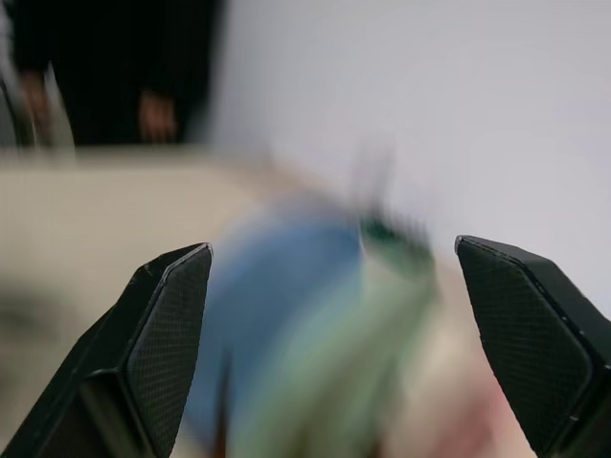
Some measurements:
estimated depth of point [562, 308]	65 millimeters
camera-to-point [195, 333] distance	91 millimeters
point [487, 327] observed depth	88 millimeters
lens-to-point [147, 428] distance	64 millimeters
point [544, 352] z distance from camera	68 millimeters
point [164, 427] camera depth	69 millimeters
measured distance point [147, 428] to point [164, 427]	7 millimeters
